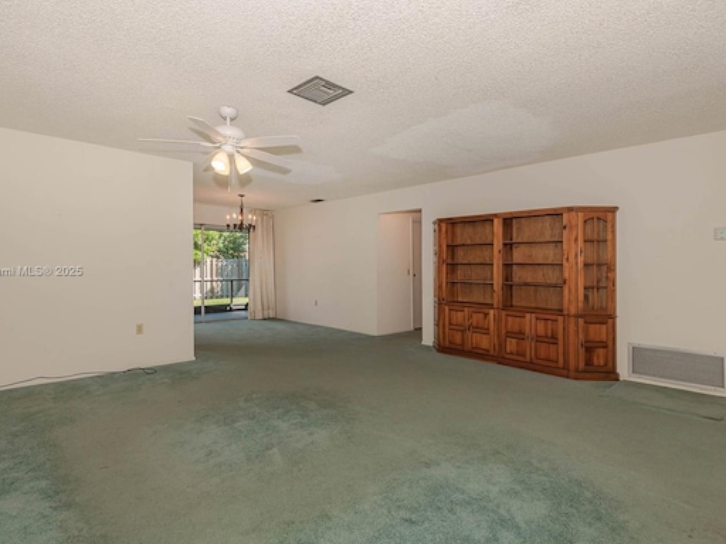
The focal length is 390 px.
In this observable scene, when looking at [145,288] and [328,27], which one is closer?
[328,27]

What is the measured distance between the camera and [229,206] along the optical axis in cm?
913

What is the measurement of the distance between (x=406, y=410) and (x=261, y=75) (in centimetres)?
293

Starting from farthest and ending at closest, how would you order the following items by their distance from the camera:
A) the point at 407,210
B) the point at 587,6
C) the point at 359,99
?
the point at 407,210, the point at 359,99, the point at 587,6

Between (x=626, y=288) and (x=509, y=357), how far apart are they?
155 centimetres

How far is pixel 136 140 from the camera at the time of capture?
4.30 m

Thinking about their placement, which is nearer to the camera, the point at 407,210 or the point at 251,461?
the point at 251,461

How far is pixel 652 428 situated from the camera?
317 cm

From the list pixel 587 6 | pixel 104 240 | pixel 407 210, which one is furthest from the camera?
pixel 407 210

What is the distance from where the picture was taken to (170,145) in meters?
4.35

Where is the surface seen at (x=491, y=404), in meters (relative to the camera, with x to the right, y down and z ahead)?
(1.19, 1.23, 3.68)

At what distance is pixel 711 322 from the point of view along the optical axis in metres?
4.08

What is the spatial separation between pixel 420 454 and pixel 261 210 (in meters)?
7.86

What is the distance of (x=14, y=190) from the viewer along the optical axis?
4.05 meters

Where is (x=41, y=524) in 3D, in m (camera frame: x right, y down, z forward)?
(-1.59, 1.25, 1.91)

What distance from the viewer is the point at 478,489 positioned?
88.9 inches

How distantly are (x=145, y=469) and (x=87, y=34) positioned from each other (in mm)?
2659

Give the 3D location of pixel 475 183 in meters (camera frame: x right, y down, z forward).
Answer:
(1.68, -1.32, 5.93)

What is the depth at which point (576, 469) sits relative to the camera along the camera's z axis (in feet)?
8.20

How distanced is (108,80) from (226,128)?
0.87m

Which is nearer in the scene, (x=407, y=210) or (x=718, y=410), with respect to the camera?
(x=718, y=410)

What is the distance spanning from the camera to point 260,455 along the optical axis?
265 cm

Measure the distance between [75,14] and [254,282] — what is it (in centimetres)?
756
